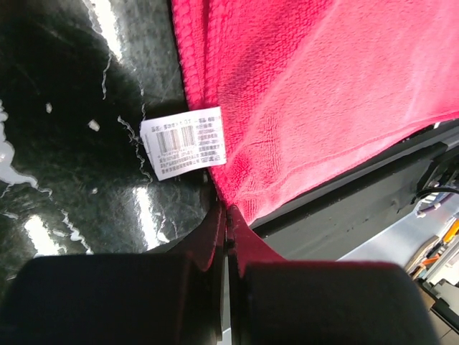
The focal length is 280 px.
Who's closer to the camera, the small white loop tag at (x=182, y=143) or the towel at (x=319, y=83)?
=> small white loop tag
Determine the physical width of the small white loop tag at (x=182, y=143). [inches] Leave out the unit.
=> 1.3
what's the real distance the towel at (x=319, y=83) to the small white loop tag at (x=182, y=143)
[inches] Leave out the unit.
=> 3.3
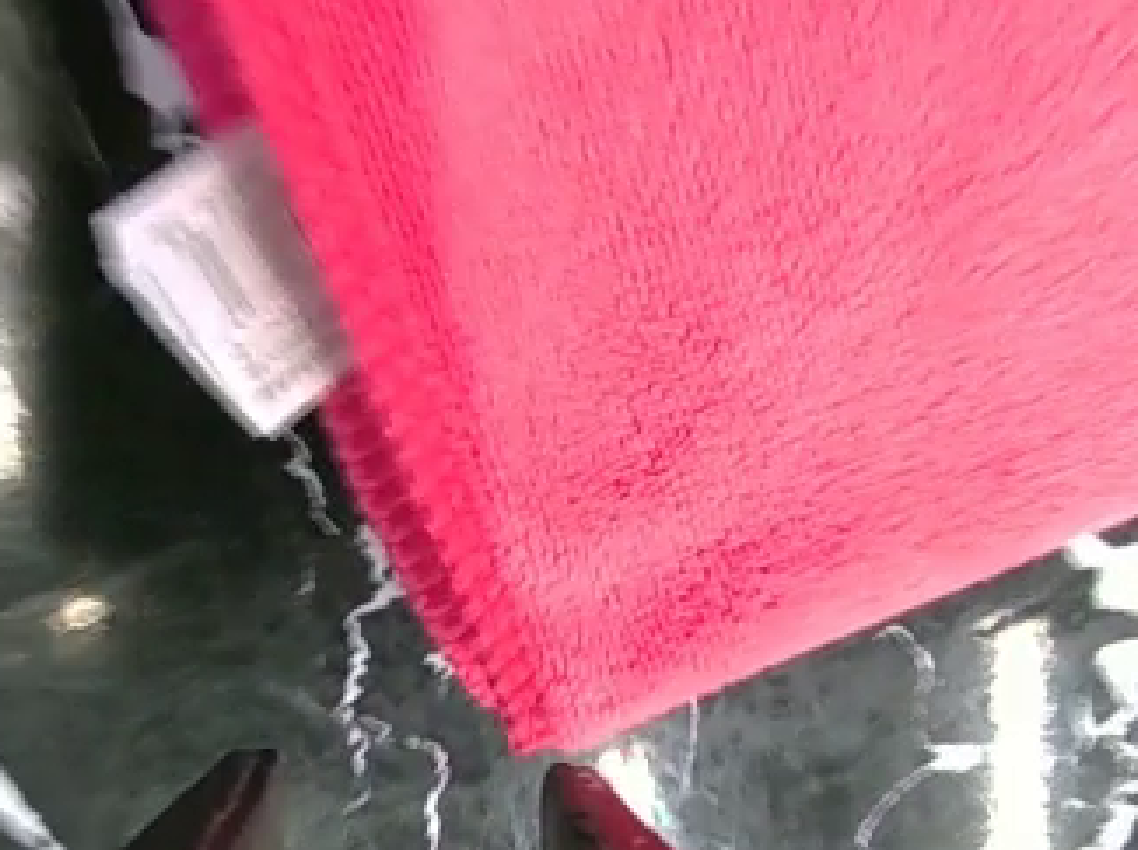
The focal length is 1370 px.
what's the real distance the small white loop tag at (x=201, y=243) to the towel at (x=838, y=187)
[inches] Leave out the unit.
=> 2.4
